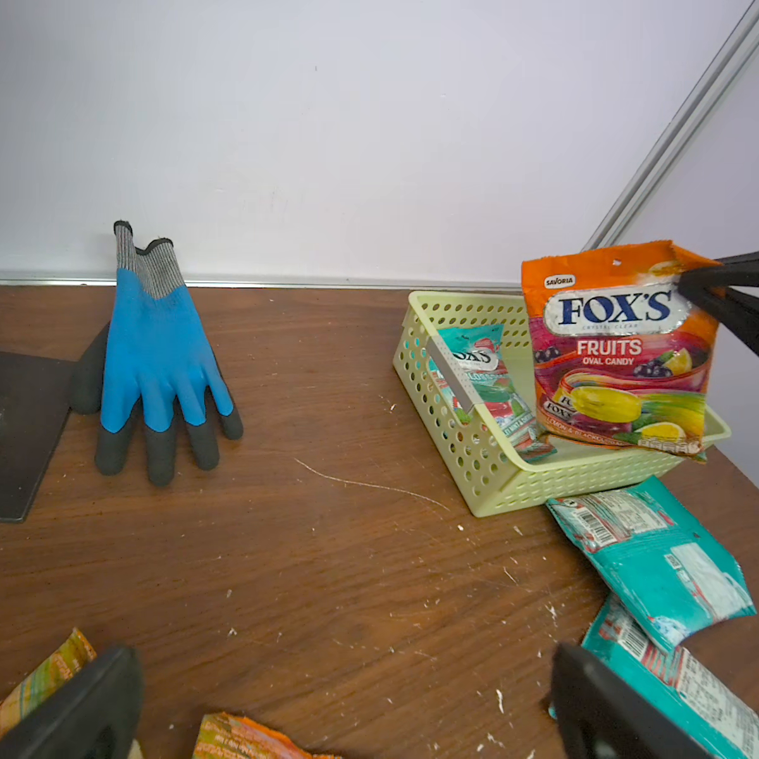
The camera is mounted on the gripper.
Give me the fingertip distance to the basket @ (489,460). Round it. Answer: 11 in.
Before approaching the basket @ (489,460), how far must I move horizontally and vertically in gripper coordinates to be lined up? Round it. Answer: 5 in to the right, 4 in down.
